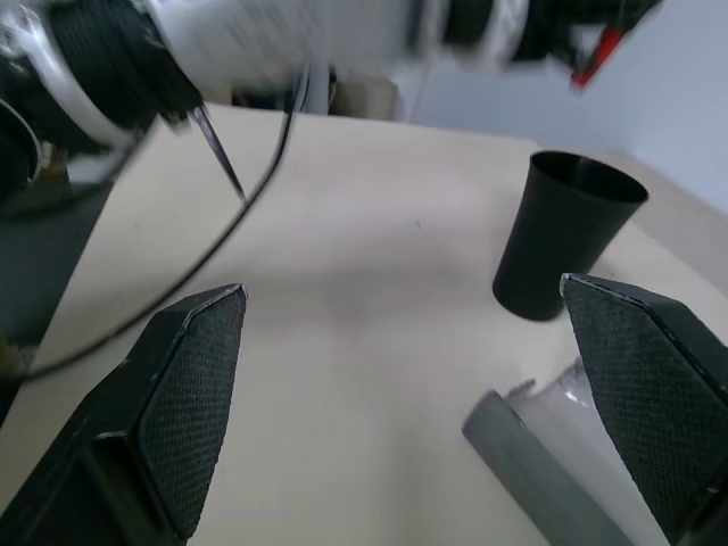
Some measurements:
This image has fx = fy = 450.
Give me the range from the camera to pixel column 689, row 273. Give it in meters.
roughly 0.453 meters
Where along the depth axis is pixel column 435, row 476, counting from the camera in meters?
roughly 0.228 meters
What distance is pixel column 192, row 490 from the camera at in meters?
roughly 0.069 meters
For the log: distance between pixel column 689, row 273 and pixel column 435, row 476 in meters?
roughly 0.389 meters
